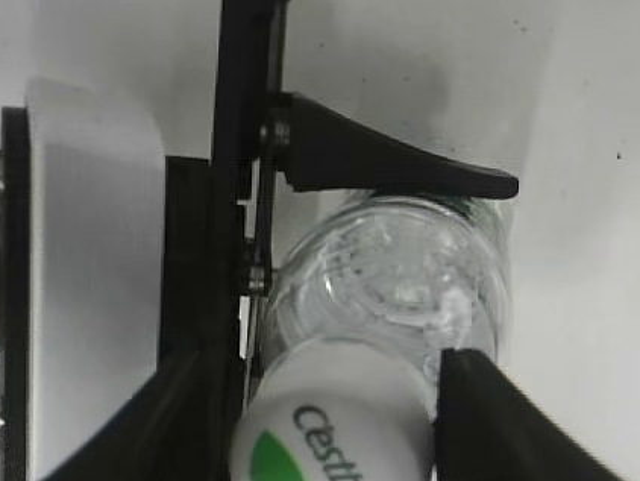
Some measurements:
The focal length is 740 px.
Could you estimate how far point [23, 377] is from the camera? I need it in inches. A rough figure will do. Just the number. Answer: 5
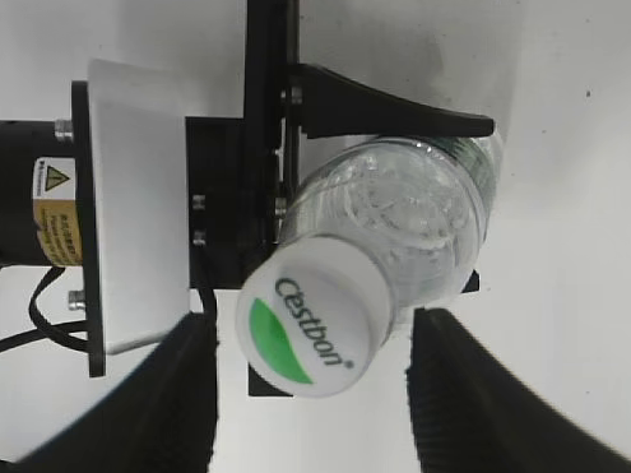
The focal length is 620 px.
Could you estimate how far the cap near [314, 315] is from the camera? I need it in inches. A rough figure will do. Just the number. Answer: 5
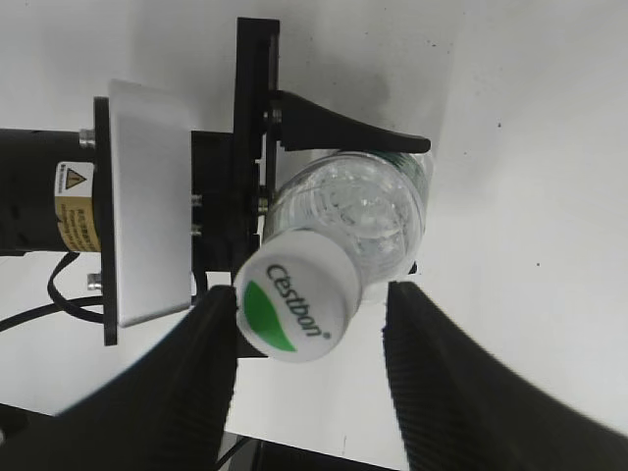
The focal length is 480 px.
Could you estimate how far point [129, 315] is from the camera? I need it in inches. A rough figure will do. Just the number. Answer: 6
